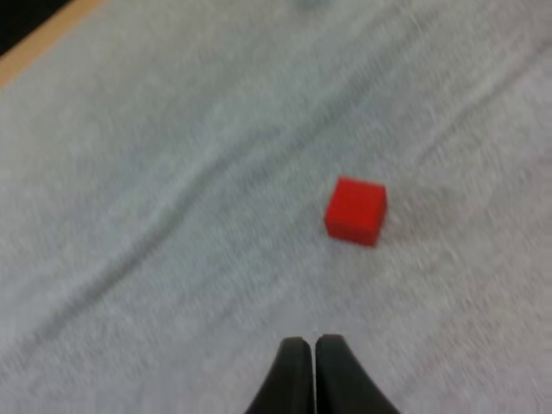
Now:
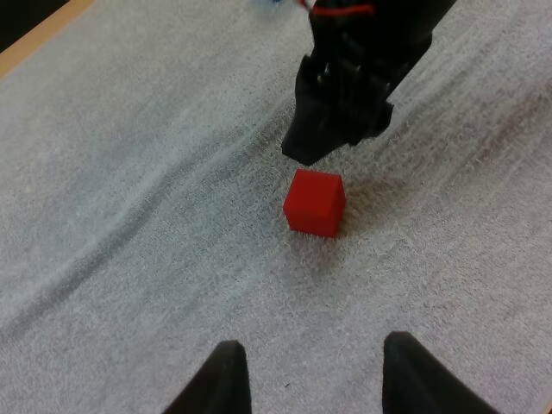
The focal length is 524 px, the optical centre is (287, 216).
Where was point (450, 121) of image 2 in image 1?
[502, 124]
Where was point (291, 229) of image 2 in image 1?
[329, 237]
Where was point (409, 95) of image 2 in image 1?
[457, 94]
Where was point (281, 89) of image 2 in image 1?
[320, 84]
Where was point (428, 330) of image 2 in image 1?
[471, 348]
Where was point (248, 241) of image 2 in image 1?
[285, 247]
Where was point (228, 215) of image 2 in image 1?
[264, 218]
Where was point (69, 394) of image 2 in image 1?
[104, 399]
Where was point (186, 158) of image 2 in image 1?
[221, 156]
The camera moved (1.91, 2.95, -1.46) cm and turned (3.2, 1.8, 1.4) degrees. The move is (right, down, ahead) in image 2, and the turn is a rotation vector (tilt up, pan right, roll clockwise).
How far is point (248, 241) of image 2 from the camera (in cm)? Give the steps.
In image 1: (285, 247)
Lens distortion: small
Corrected for the turn = (285, 247) rotated by (-3.2, -1.8, -1.4) degrees = (270, 277)
Disparity in y = 277 - 241 = 36 px
Pixels from centre = 277 - 216 = 61 px
Depth = (focal length * move down - pixels from centre * move ahead) / disparity = (524 * 2.95 - 61 * (-1.46)) / 36 = (1545.8 - (-89.06)) / 36 = 1634.86 / 36 = 45.4 cm
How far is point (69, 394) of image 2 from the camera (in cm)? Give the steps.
In image 1: (104, 399)
Lens distortion: small
Corrected for the turn = (104, 399) rotated by (-3.2, -1.8, -1.4) degrees = (86, 440)
Disparity in y = 440 - 394 = 46 px
Pixels from centre = 440 - 216 = 224 px
Depth = (focal length * move down - pixels from centre * move ahead) / disparity = (524 * 2.95 - 224 * (-1.46)) / 46 = (1545.8 - (-327.04)) / 46 = 1872.84 / 46 = 40.7 cm
